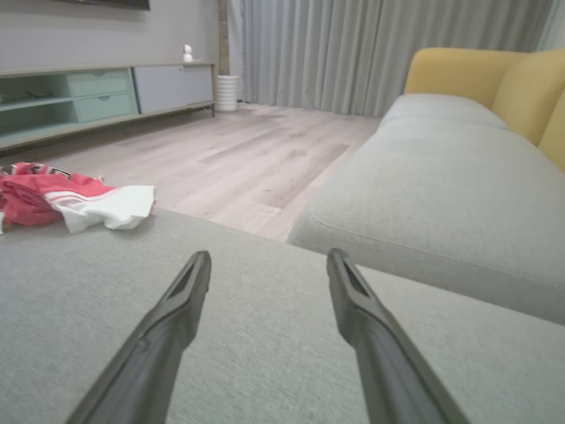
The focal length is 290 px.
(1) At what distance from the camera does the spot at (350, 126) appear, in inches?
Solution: about 111.9 in
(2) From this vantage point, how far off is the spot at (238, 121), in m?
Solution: about 2.924 m
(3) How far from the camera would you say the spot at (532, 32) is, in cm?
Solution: about 264.1 cm
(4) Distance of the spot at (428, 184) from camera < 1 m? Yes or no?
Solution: yes
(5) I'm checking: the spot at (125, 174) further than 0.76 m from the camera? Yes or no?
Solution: yes
